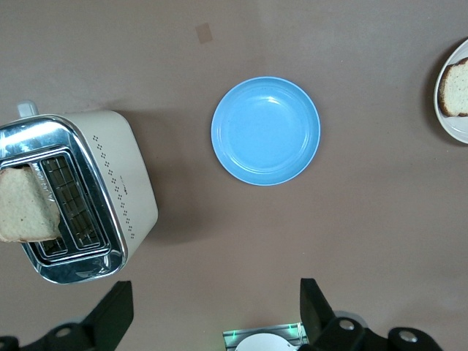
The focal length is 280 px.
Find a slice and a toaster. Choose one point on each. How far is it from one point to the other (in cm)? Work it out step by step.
Slice: pixel (30, 217), depth ~ 38.2 cm
Toaster: pixel (83, 156), depth ~ 37.6 cm
Offset across the image ~ 11.2 cm
Depth offset = 38.2 - 37.6 = 0.6 cm
Straight-line distance = sqrt(offset across the image**2 + depth offset**2) = sqrt(11.2**2 + 0.6**2) = 11.2 cm
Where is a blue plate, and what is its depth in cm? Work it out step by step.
Position in the image: (265, 126)
Edge pixels: (211, 131), (319, 131)
Size in pixels = 319 - 211 = 108 px
Physical size ~ 19.8 cm
Depth = focal length * physical size / size in pixels = 280 * 19.8 / 108 = 51.3 cm
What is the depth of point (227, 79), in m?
0.52
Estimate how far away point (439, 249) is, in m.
0.60
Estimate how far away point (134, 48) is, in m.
0.50
